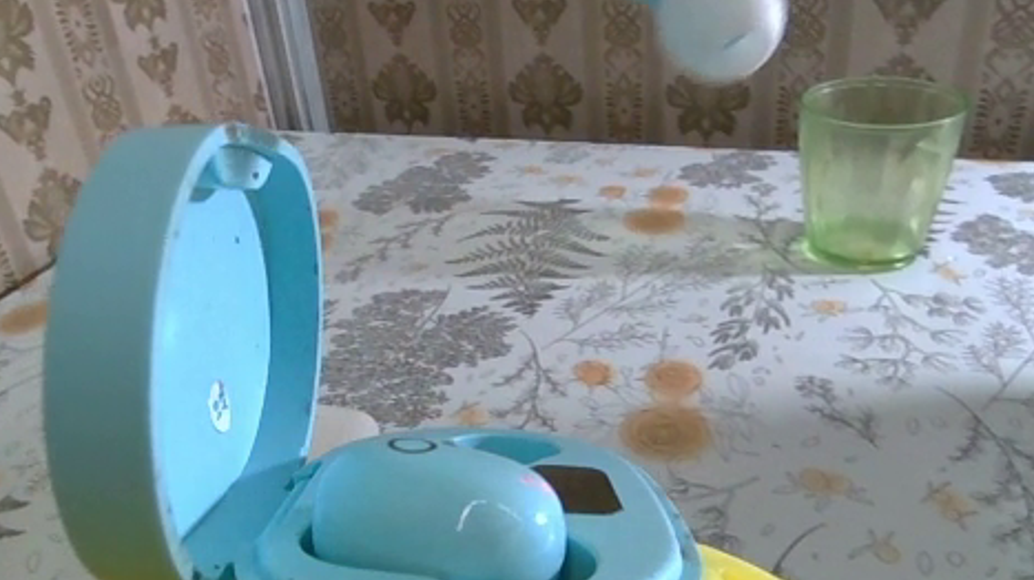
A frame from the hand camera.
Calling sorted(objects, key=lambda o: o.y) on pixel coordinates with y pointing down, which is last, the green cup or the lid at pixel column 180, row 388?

the lid

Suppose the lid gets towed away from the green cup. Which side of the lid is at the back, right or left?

right

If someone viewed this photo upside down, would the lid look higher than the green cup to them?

yes

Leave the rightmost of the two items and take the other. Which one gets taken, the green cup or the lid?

the lid

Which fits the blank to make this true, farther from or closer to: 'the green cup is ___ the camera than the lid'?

farther from

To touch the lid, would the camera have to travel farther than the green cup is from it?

no

